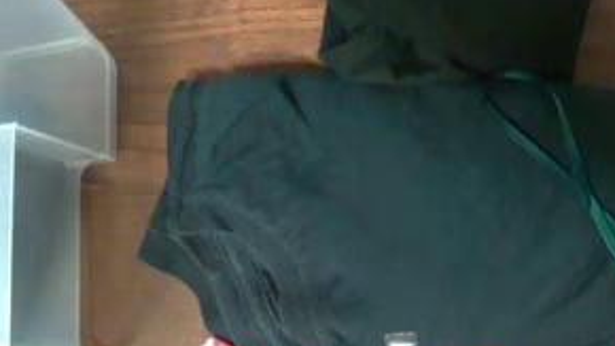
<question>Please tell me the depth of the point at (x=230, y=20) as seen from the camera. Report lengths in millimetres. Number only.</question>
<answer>352</answer>
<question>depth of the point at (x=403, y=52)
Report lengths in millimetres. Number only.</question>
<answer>297</answer>
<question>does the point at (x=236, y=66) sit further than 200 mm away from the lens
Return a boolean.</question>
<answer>True</answer>
